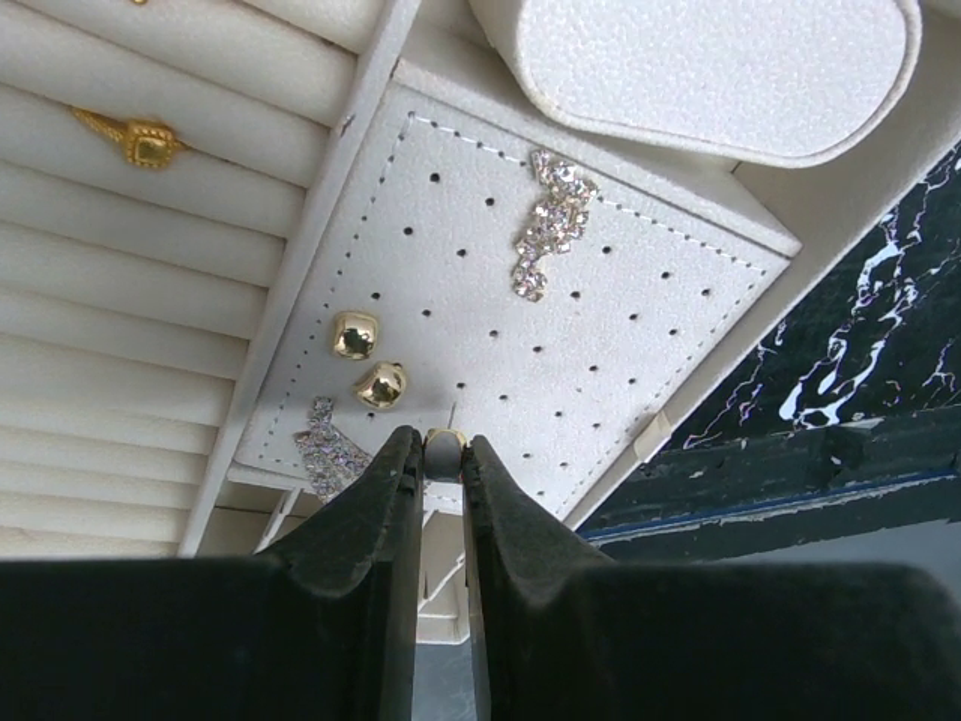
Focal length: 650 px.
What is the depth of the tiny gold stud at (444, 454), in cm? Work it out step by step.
Physical span ≈ 1.1 cm
Edge pixels: (444, 430), (444, 481)
Span in the image = 481 − 430 = 51 px
Distance from the camera = focal length × physical span / span in the image = 650 × 1.1 / 51 = 14.0 cm
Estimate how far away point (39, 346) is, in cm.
13.7
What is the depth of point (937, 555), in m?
0.477
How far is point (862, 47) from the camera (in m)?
0.105
